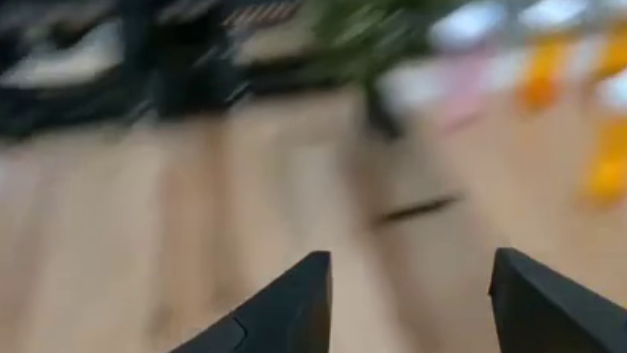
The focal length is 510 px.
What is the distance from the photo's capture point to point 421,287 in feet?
1.287

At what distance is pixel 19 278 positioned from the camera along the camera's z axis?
44.7cm

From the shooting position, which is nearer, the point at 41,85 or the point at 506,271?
the point at 506,271

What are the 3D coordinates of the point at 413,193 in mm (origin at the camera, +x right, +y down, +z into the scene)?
(96, 16, 478)

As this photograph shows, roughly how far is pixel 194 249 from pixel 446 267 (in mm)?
215

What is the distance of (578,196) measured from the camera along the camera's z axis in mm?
245

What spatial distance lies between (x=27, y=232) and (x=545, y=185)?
1.481 feet

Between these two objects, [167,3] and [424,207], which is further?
[424,207]

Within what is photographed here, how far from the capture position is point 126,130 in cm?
60.8

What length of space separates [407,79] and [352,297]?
17.1 cm

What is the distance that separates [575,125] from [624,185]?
6.2 centimetres

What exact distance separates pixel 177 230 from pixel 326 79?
0.271 metres

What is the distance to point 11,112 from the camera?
24.44 inches

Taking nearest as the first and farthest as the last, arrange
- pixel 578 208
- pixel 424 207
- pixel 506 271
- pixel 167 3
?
pixel 506 271
pixel 578 208
pixel 167 3
pixel 424 207

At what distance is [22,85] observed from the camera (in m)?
0.625

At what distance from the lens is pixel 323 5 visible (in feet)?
1.415

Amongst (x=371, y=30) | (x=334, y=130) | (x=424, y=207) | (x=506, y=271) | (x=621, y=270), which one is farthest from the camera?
(x=334, y=130)

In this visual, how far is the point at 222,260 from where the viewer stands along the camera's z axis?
1.432 ft

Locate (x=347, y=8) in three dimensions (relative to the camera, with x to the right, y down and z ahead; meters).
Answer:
(0.029, -0.138, 0.419)

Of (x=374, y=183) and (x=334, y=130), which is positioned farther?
(x=334, y=130)

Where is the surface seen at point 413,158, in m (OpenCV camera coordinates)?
(0.104, -0.019, 0.517)

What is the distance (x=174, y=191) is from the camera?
1.686 ft

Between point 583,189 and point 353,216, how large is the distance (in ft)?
0.783
